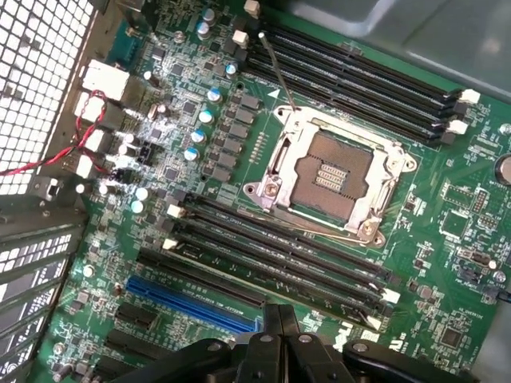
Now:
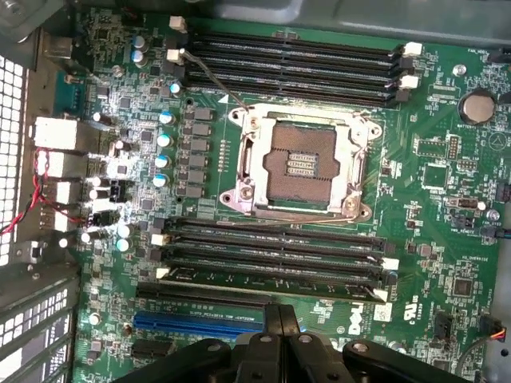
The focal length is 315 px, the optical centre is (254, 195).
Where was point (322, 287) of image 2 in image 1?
[320, 301]
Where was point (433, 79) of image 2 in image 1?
[479, 131]
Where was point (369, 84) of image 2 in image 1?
[417, 119]
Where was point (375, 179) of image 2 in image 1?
[397, 210]
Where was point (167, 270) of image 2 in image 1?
[174, 242]
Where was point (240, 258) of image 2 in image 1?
[247, 251]
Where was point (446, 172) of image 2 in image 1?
[466, 223]
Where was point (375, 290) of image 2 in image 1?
[369, 317]
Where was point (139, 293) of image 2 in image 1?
[140, 257]
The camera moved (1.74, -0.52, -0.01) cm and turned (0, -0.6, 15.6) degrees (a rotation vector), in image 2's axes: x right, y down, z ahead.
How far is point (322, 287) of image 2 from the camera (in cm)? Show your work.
Match in image 1: (320, 301)
Lens distortion: small
Corrected for the turn = (320, 301) rotated by (0, 0.6, -15.6) degrees = (350, 279)
Shift in x = 350 − 322 = 28 px
Pixels from centre = 350 − 254 = 96 px
Depth = (focal length × move right − pixels from centre × move ahead) ÷ shift = (315 × 1.74 − 96 × (-0.01)) ÷ 28 = (548.1 − (-0.96)) ÷ 28 = 549.06 ÷ 28 = 19.6 cm
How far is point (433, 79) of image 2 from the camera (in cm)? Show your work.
Match in image 1: (479, 131)
Lens distortion: small
Corrected for the turn = (479, 131) rotated by (0, 0.6, -15.6) degrees = (458, 72)
Shift in x = 458 − 433 = 25 px
Pixels from centre = 458 − 254 = 204 px
Depth = (focal length × move right − pixels from centre × move ahead) ÷ shift = (315 × 1.74 − 204 × (-0.01)) ÷ 25 = (548.1 − (-2.04)) ÷ 25 = 550.14 ÷ 25 = 22.0 cm
